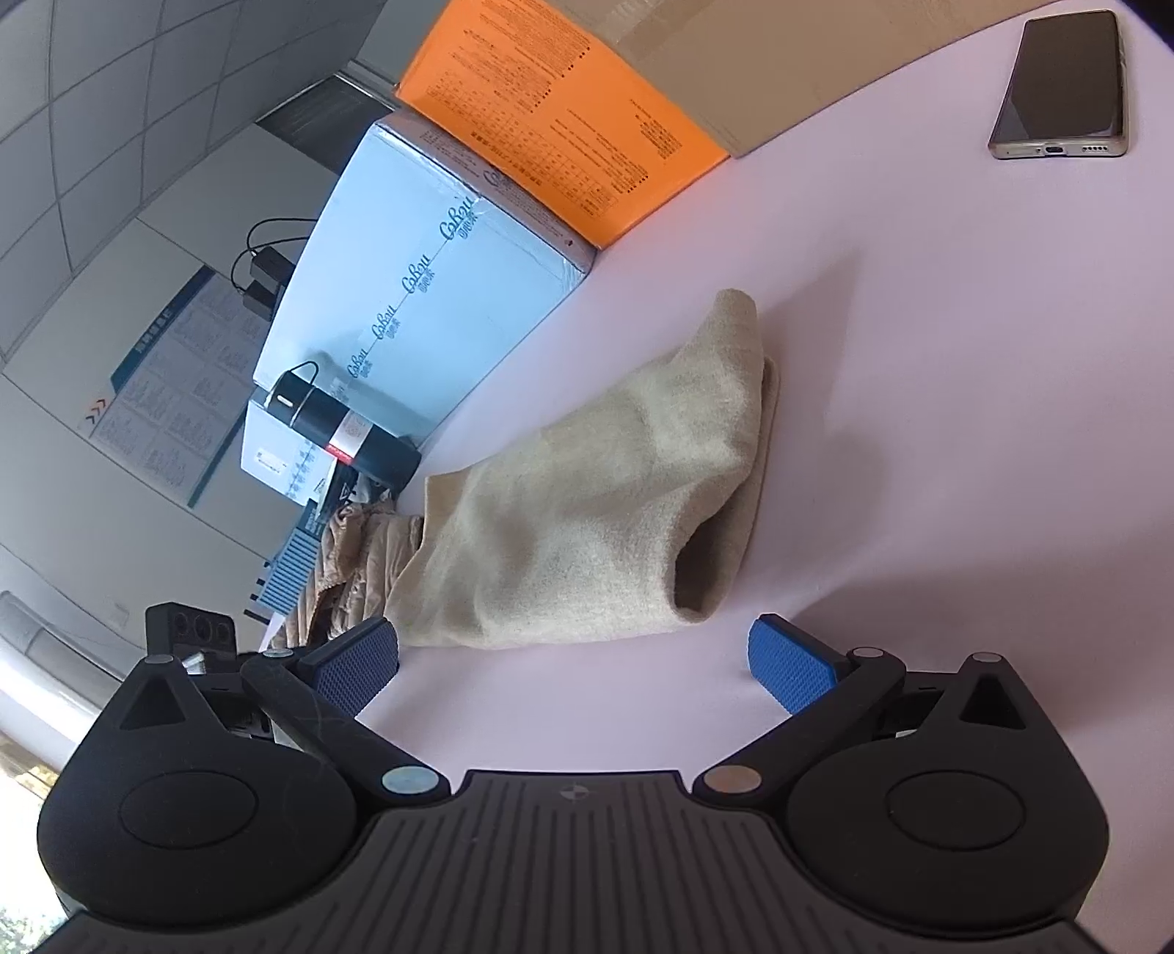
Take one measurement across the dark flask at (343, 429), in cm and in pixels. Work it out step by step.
Actual size ~ 6.5 cm
Endpoints: (328, 453), (355, 411)
Apparent size = sqrt((355 - 328)**2 + (453 - 411)**2) = 50 px
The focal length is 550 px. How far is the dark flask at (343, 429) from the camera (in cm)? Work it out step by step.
Distance = focal length * actual size / apparent size = 550 * 6.5 / 50 = 71.5 cm
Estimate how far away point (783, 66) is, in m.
0.290
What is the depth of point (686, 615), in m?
0.170
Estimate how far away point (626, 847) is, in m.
0.046
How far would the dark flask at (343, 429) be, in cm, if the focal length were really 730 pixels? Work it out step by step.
Distance = focal length * actual size / apparent size = 730 * 6.5 / 50 = 94.9 cm
